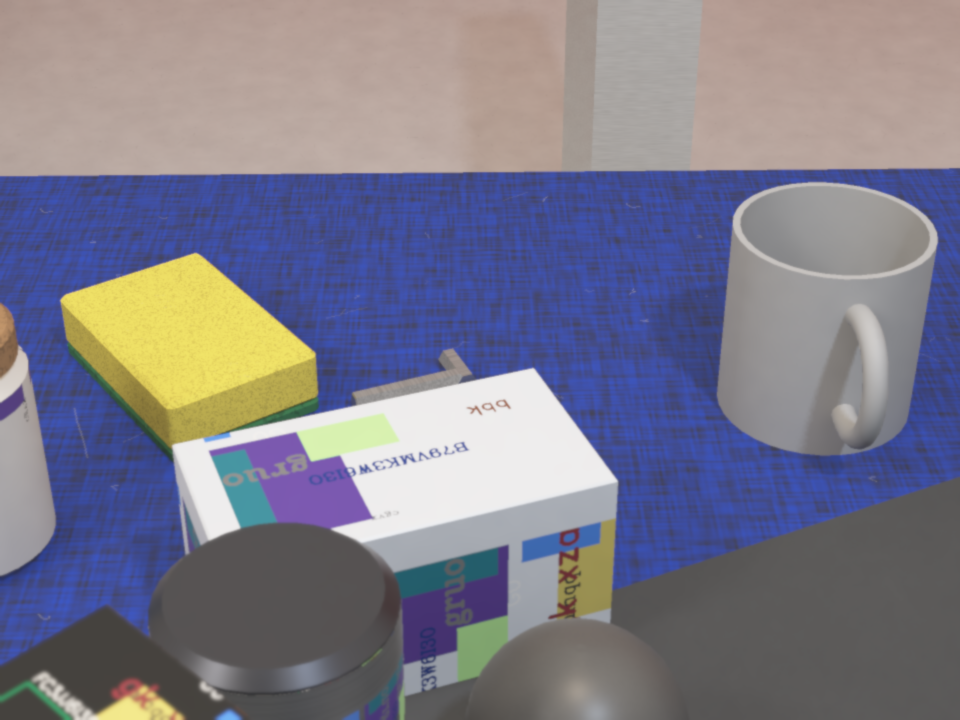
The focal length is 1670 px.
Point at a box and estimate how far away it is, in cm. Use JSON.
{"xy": [435, 506], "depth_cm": 54.6}
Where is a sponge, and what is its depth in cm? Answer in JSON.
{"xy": [189, 353], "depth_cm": 70.7}
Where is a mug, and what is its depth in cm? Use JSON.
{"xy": [824, 318], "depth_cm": 66.2}
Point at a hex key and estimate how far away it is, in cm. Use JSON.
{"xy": [419, 383], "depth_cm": 72.8}
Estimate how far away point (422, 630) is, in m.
0.561
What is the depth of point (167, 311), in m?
0.736
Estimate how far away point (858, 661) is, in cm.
59.0
